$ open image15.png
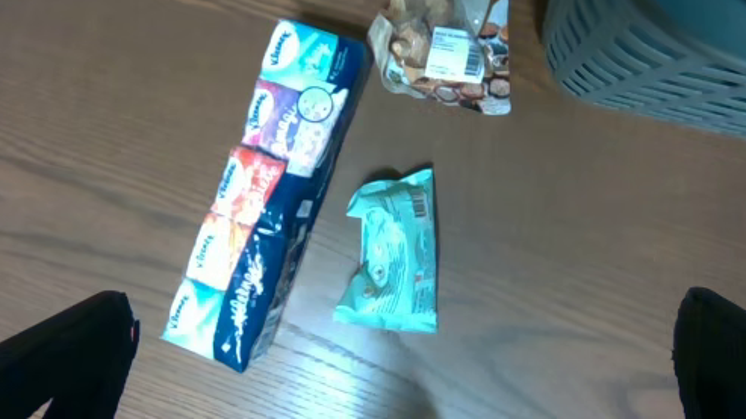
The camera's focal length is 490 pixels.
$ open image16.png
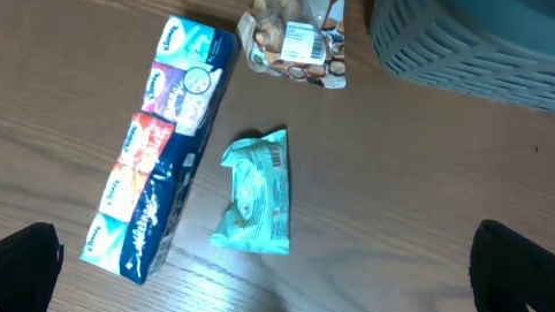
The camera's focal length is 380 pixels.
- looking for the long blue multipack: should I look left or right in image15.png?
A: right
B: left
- B: left
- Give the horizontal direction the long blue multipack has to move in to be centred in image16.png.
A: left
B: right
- B: right
